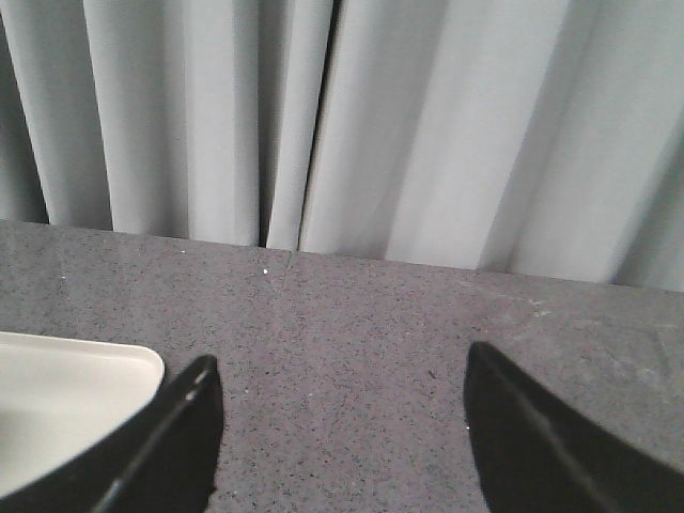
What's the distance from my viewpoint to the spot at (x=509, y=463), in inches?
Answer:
4 in
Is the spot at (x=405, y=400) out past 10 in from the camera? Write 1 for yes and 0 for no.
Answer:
1
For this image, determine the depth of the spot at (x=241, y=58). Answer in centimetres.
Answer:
55 cm
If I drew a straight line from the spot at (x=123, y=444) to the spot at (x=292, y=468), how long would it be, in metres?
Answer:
0.38 m
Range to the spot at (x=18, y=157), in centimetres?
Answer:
66 cm
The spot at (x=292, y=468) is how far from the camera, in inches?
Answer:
17 in
